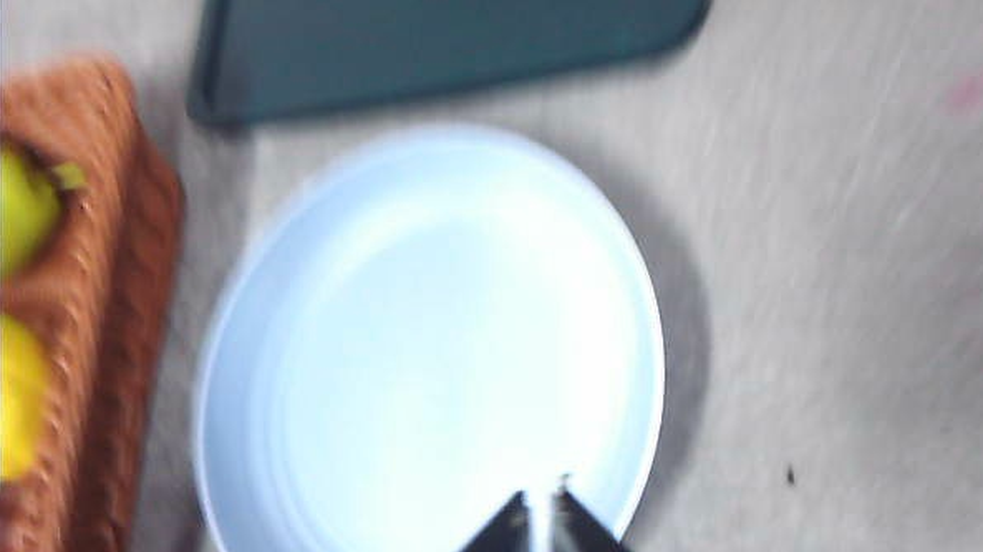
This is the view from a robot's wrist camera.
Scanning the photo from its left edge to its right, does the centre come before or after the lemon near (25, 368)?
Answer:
after
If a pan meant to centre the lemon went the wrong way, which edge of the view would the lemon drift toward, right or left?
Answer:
left
